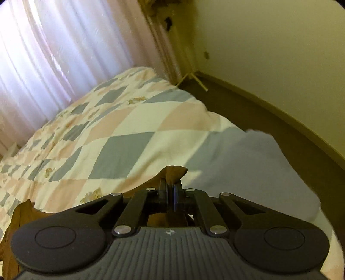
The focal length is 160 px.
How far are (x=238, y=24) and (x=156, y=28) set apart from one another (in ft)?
2.644

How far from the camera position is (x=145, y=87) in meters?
0.563

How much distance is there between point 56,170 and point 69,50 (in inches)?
52.52

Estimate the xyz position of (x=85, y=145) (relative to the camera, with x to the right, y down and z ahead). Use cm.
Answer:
(-26.8, -0.3, 43.6)

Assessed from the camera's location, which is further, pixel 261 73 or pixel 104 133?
pixel 261 73

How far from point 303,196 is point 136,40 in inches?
67.39

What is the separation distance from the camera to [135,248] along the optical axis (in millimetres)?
46

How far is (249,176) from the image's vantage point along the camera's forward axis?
22.2cm

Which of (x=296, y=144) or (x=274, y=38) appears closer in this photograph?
(x=274, y=38)

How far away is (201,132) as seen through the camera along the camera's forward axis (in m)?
0.350

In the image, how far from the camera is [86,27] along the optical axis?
1.027 m

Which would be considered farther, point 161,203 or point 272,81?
point 272,81

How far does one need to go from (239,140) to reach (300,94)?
3.243 ft

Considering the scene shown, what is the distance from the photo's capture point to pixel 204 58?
1.558 m

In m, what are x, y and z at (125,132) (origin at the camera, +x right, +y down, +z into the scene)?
(-0.122, -0.037, 0.397)

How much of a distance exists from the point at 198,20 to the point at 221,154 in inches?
60.09

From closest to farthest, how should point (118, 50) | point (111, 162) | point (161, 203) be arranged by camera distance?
1. point (161, 203)
2. point (111, 162)
3. point (118, 50)

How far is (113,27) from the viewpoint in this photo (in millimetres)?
1144

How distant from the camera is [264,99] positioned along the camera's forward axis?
117.7 cm

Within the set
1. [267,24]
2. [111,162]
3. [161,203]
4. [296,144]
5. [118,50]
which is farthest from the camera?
[118,50]

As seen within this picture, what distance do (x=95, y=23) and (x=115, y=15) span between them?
21.3 centimetres

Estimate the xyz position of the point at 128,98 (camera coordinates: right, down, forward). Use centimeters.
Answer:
(-16.2, -17.3, 54.3)

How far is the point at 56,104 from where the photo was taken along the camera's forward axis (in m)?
1.356
